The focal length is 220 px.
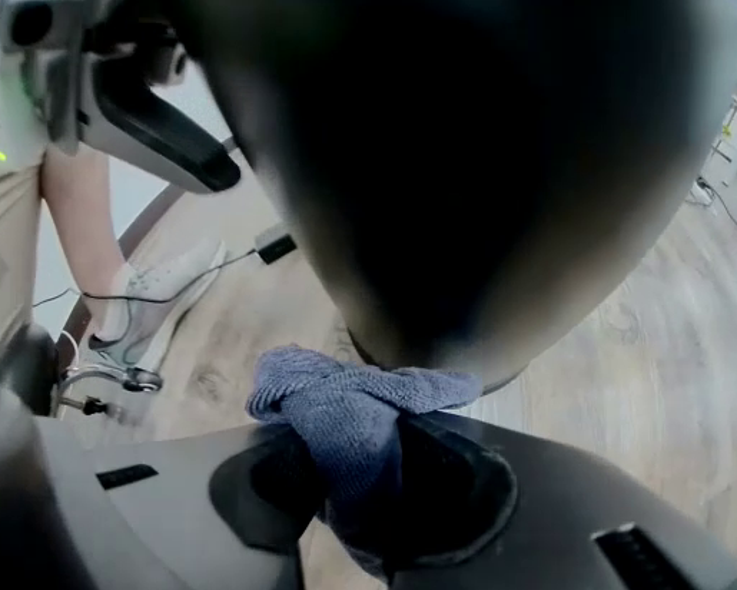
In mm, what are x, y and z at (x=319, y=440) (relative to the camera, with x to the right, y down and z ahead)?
(-17, 50, 65)

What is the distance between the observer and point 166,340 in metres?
0.28

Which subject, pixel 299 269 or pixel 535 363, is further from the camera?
pixel 299 269

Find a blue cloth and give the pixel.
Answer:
[338, 403]

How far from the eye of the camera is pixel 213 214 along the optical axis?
0.53m

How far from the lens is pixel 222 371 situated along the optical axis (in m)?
0.24

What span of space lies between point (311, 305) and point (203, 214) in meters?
0.59

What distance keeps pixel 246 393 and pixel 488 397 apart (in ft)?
0.85

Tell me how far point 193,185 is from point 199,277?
1.007ft

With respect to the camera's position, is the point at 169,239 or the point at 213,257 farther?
the point at 169,239

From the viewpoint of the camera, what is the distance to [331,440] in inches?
2.54

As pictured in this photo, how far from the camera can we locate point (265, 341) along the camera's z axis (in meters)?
0.26

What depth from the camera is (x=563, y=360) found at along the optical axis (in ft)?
0.56

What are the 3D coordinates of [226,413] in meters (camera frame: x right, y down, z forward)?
(-0.168, 0.140, 0.209)

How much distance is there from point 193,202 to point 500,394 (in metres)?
1.04

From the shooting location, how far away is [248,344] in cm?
25.8

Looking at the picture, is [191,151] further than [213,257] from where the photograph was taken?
No

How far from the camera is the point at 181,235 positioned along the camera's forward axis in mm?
526
